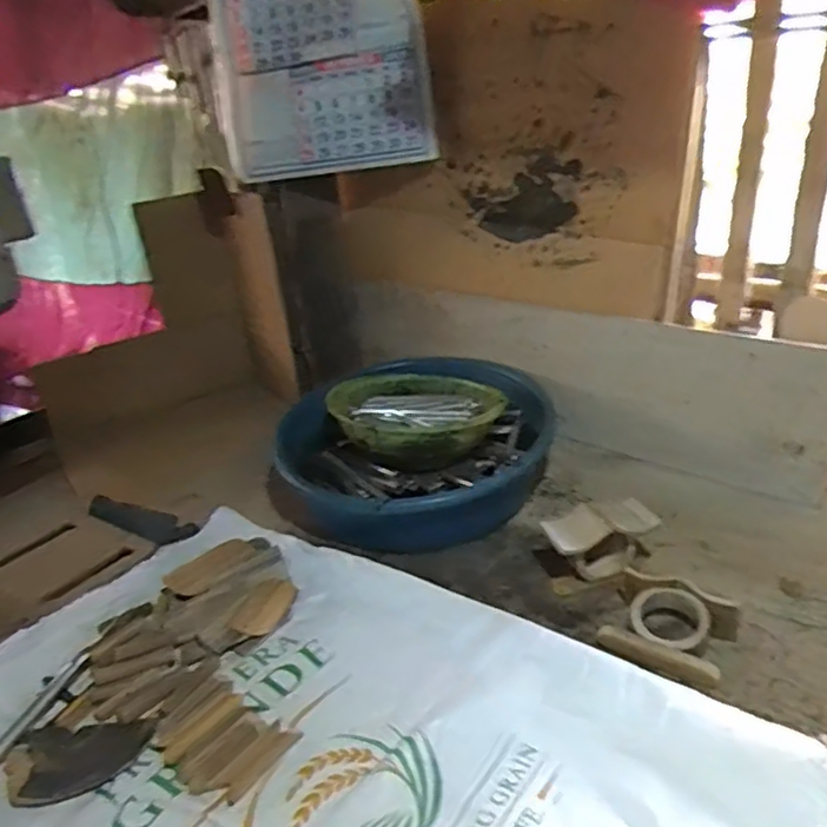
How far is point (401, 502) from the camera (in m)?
0.851
